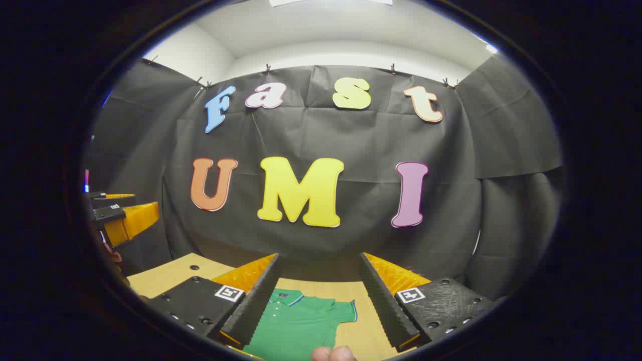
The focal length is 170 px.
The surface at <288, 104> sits 73.4 cm from the camera.
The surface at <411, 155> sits 64.7 cm from the camera.
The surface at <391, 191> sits 60.9 cm from the camera.
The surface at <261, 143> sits 68.0 cm from the camera.
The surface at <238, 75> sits 79.2 cm from the camera.
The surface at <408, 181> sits 60.3 cm from the camera.
